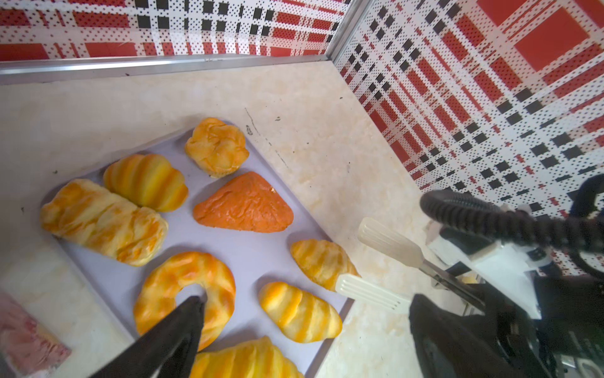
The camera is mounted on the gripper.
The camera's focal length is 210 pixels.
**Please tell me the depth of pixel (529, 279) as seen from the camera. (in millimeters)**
Somewhere near 182 mm.

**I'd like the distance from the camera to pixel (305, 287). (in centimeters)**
Its depth is about 33.9 cm.

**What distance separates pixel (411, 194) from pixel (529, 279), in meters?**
They're about 0.399 m apart.

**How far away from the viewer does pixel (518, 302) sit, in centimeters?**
Looks like 17.2 cm.

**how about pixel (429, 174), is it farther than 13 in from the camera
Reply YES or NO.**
YES

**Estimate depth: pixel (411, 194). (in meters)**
Approximately 0.567 m.

